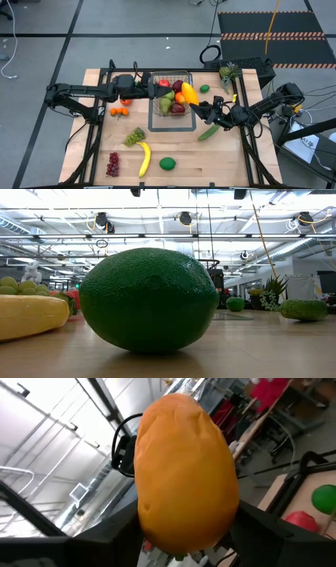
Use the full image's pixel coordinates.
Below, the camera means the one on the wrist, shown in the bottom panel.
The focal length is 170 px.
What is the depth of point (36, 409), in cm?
211.1
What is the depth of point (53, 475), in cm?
296.4
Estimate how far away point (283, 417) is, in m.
2.916
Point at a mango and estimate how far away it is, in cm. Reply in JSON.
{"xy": [185, 472], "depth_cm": 7.3}
